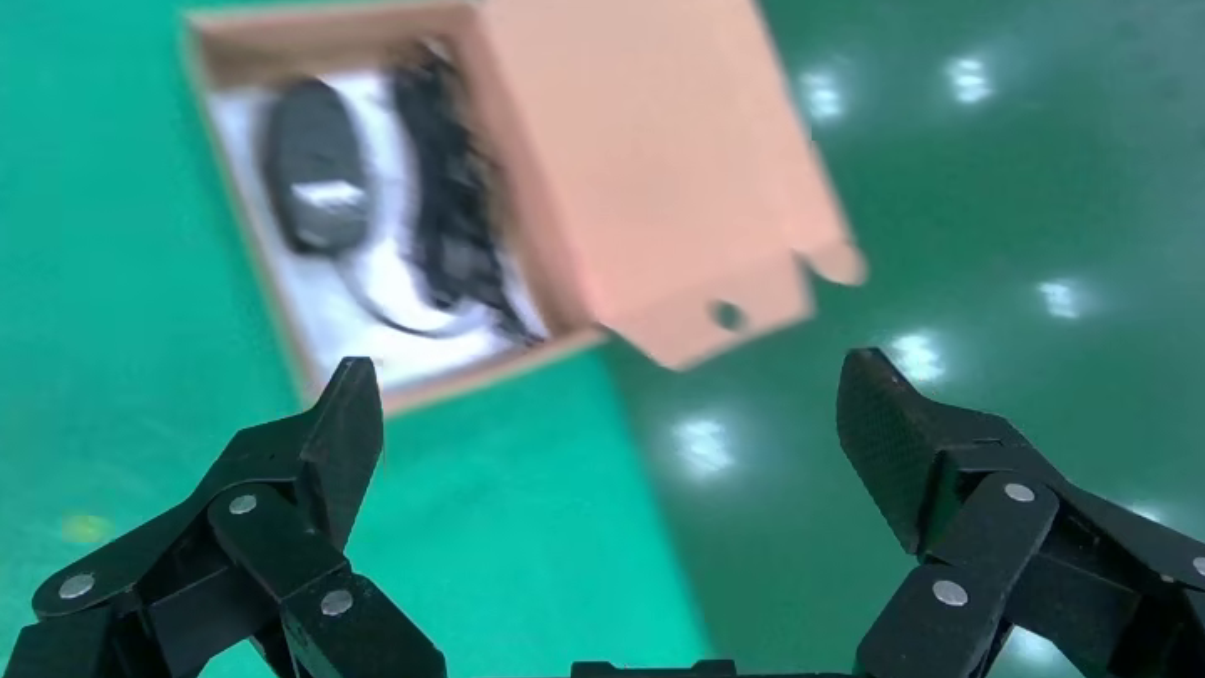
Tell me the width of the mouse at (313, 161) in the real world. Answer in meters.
0.060 meters
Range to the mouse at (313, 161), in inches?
17.6 inches
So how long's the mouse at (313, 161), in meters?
0.111 meters
